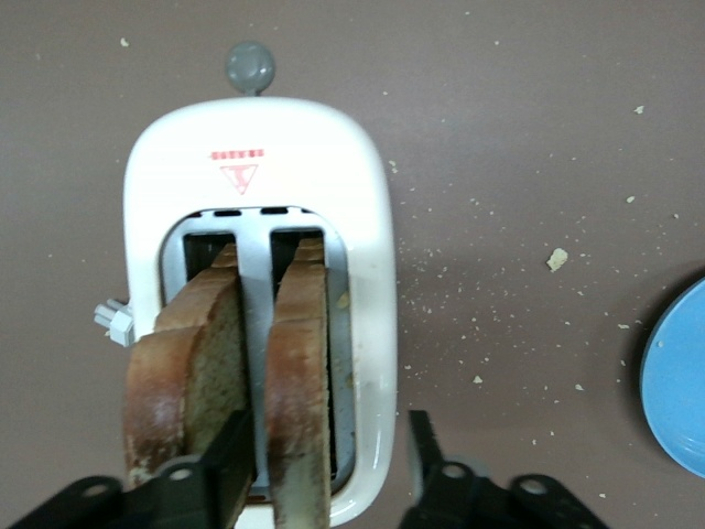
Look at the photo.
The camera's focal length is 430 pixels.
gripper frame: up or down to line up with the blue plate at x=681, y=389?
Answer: down
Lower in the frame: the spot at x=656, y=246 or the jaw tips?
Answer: the jaw tips
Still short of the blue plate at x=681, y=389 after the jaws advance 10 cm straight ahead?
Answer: yep
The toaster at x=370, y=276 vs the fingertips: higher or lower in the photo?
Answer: higher
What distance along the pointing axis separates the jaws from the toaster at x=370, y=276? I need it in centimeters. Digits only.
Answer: 3.9
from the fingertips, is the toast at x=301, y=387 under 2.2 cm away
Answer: nope
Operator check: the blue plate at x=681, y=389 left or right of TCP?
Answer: right
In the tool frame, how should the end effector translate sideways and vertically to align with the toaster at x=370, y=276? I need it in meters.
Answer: 0.017 to the right and 0.056 up
